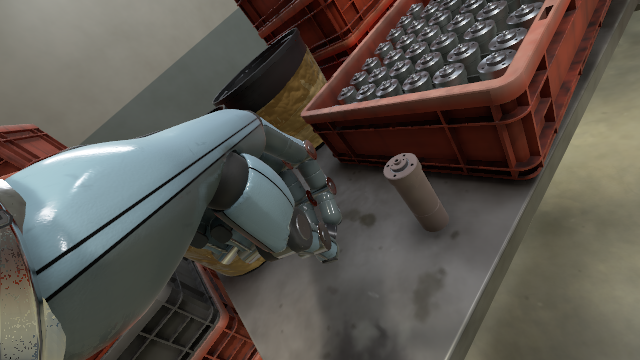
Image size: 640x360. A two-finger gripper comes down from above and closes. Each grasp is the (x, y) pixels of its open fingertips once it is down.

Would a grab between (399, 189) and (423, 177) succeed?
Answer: No

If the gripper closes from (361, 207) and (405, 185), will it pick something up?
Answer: No

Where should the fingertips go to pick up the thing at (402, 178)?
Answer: [[385, 195], [436, 166]]

